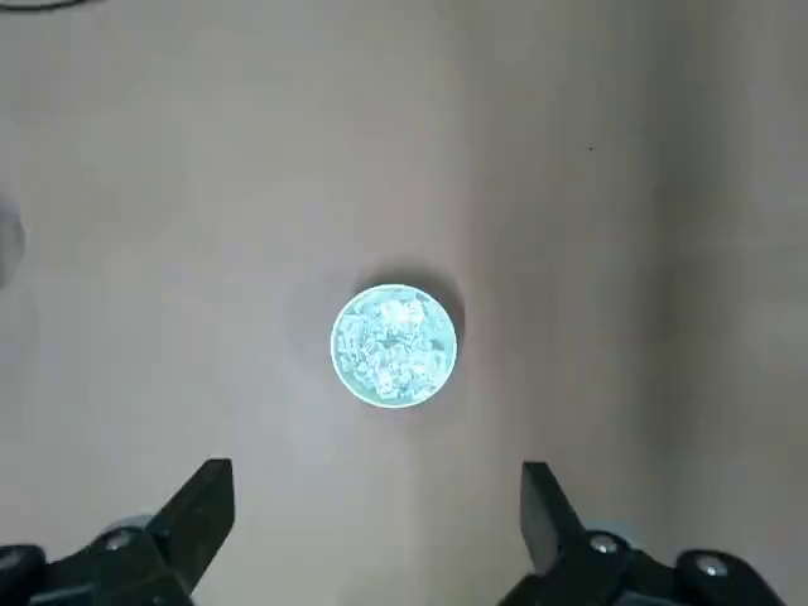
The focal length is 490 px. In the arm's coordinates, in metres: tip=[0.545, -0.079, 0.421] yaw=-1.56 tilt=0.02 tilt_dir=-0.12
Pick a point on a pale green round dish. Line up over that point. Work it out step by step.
Pale green round dish: at (394, 337)
Spot straight below the gripper: (403, 319)
Error right in the image ≈ -0.010 m
Error up in the image ≈ -0.020 m
Image right, in the arm's axes = (cos(yaw), sin(yaw)) = (cos(-1.56), sin(-1.56)) = (0.011, -1.000)
Image up, in the arm's axes = (-sin(yaw), cos(yaw)) = (1.000, 0.011)
Move = error right × image right + error up × image up = -0.010 × (0.011, -1.000) + (-0.020) × (1.000, 0.011) = (-0.020, 0.010) m
Target = tip + move = (0.545, -0.079) + (-0.020, 0.010) = (0.525, -0.069) m
Length of the move = √((-0.020)² + 0.010²) = 0.022 m
Lined up before the move (within 0.02 m)? 0.022 ≥ 0.02, so no
